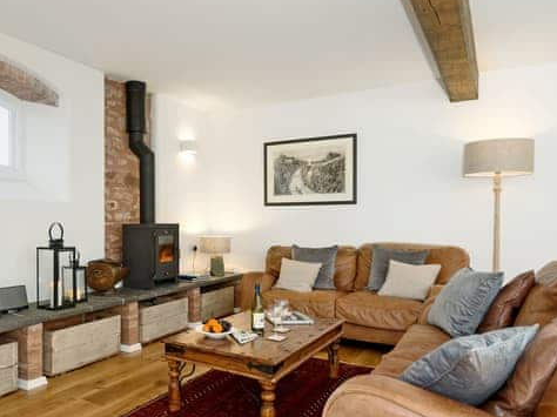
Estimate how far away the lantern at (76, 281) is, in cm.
351.2
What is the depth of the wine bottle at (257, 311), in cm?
291.8
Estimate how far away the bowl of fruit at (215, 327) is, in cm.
276.6
